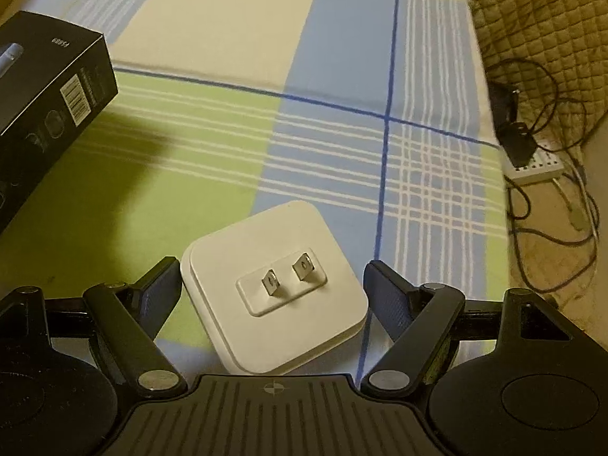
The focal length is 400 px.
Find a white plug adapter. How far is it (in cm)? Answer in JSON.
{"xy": [275, 291], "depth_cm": 12.0}
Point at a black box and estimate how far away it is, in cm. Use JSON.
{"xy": [38, 79], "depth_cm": 15.8}
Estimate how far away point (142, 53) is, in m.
0.287
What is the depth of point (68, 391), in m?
0.050
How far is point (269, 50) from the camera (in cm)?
29.2
